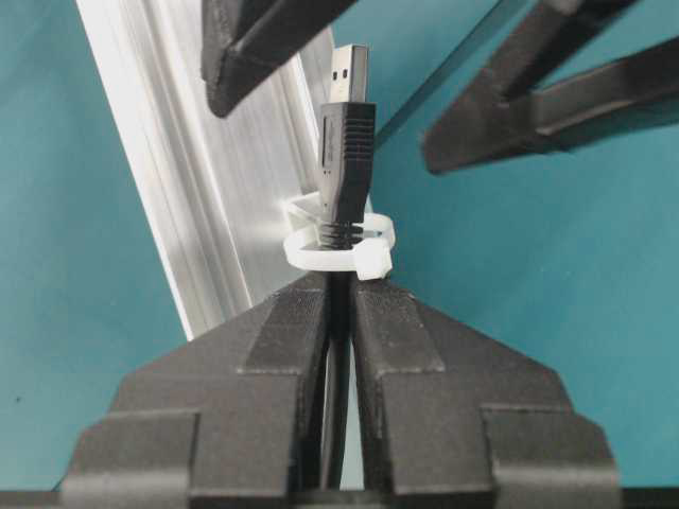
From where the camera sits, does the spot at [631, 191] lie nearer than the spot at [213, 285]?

no

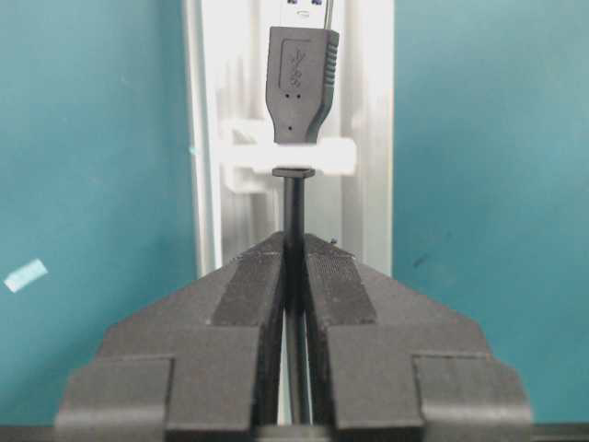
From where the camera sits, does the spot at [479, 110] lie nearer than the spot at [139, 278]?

no

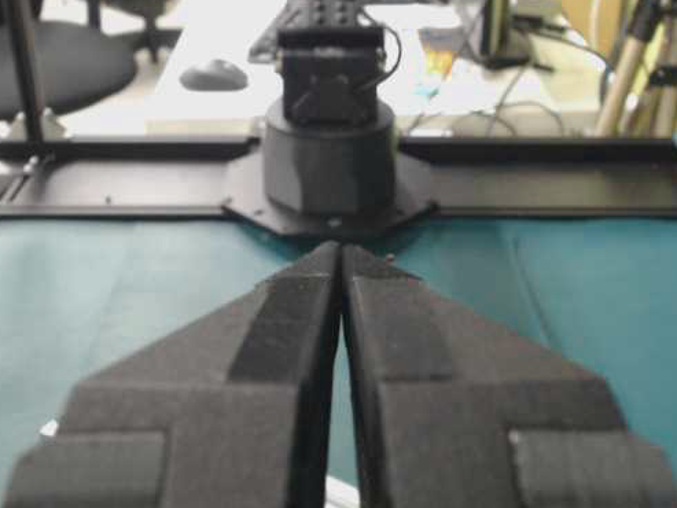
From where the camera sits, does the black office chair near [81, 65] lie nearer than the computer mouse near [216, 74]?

no

